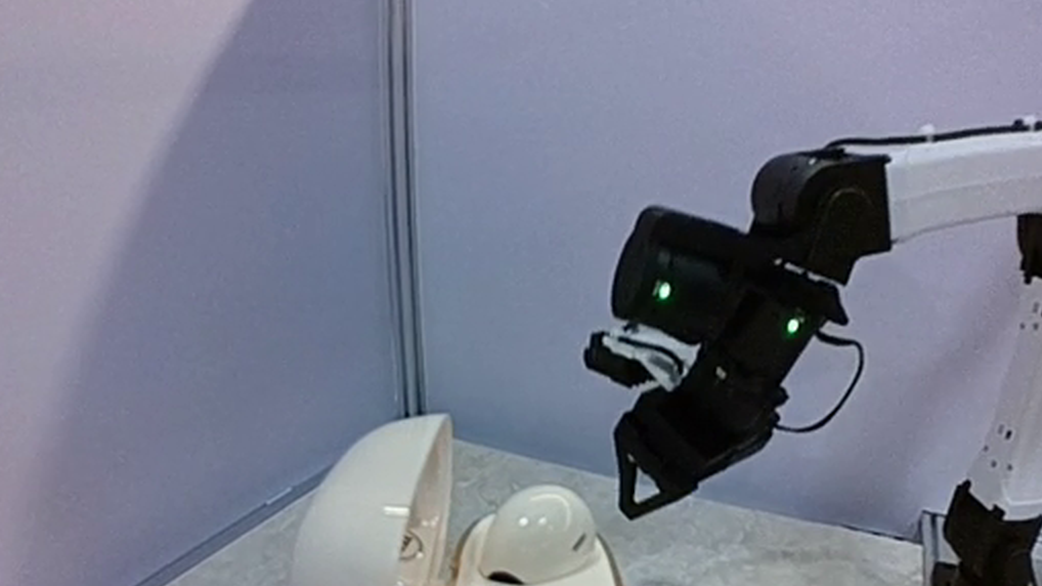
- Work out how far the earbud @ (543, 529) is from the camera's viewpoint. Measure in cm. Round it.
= 9
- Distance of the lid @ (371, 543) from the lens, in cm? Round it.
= 7
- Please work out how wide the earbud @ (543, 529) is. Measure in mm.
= 14
